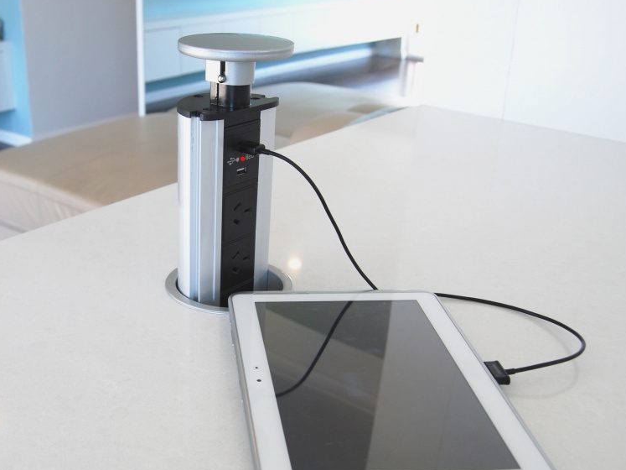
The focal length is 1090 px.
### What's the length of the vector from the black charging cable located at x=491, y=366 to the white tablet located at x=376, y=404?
I get 0.116 meters.

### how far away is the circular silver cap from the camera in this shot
Estimated at 0.836 meters.

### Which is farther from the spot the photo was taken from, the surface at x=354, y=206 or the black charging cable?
The surface at x=354, y=206 lies farther out.

